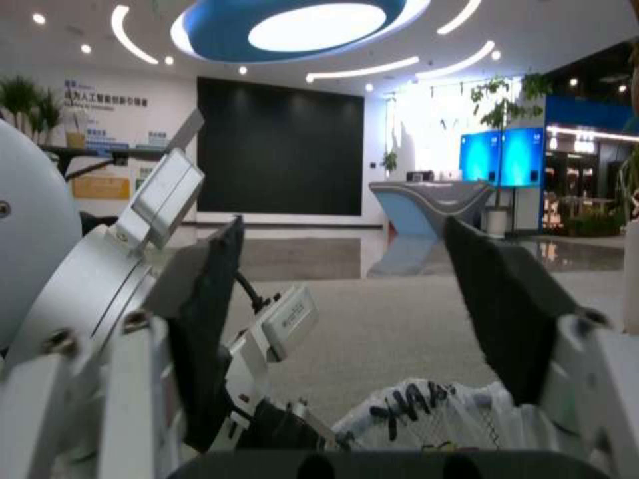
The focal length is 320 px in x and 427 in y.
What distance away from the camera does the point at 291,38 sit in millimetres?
5200

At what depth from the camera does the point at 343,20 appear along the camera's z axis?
4832 millimetres

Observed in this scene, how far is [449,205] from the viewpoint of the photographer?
5.192 m

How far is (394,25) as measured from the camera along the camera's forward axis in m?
4.860

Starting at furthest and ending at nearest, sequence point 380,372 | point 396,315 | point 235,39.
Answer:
point 235,39 > point 396,315 > point 380,372

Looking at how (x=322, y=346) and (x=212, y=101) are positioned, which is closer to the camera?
(x=322, y=346)

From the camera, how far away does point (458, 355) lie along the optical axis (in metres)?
1.448

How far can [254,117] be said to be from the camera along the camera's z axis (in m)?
5.937

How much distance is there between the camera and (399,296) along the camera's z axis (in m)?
2.339

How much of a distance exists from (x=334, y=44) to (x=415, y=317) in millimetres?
4331

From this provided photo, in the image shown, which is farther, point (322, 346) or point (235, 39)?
point (235, 39)

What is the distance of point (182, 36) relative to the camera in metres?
5.341

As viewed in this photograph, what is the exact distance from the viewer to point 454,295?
7.921ft

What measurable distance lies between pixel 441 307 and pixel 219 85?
5312mm

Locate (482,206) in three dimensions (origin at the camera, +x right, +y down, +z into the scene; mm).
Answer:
(2678, -378, 5342)

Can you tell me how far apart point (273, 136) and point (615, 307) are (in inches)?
200.73

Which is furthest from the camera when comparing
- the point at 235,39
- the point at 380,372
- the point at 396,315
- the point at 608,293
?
the point at 235,39

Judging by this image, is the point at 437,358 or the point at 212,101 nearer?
the point at 437,358

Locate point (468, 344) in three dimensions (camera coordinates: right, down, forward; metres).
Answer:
(0.713, 0.397, 1.562)

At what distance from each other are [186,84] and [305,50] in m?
2.356

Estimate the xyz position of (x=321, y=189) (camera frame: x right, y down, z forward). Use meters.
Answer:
(-0.016, -0.661, 6.042)

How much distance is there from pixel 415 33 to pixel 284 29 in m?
2.039

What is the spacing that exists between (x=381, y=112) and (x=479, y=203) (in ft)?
7.488
